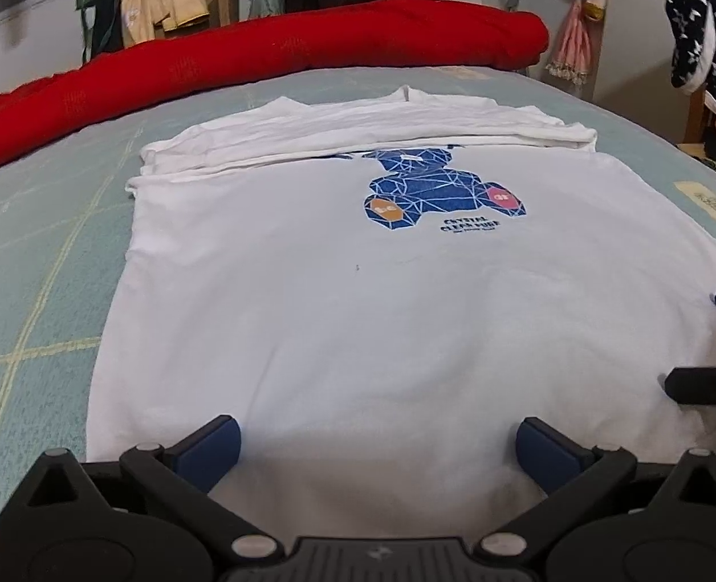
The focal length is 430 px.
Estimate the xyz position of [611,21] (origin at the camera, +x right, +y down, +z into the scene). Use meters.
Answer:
(1.088, -1.231, 1.357)

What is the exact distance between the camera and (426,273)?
0.206 meters

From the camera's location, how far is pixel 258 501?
11.8 centimetres

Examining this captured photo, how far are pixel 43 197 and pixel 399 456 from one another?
0.433 meters

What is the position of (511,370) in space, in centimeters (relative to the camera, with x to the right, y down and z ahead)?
(6.0, 3.1, 15.7)

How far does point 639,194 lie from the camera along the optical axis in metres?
0.299

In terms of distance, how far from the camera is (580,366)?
158 mm

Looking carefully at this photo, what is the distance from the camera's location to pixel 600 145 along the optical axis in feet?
1.340

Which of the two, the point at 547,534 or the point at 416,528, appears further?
the point at 416,528

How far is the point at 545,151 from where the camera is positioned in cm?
35.2

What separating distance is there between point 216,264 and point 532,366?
0.162m

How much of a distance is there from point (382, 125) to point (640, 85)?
1.667 m

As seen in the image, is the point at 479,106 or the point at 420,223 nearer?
the point at 420,223

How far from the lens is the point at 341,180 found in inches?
11.27

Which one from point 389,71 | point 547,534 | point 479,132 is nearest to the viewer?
point 547,534

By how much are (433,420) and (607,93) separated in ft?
6.610

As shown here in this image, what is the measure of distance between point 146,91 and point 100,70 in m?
0.117

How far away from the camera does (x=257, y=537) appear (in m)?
0.059

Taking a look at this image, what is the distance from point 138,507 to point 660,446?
175 millimetres

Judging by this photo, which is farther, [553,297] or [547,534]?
[553,297]

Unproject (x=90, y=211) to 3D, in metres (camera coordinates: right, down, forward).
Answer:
(-0.219, -0.068, 0.295)

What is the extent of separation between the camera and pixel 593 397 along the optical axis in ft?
0.477

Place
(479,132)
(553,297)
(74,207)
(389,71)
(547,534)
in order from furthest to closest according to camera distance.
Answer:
1. (389,71)
2. (479,132)
3. (74,207)
4. (553,297)
5. (547,534)
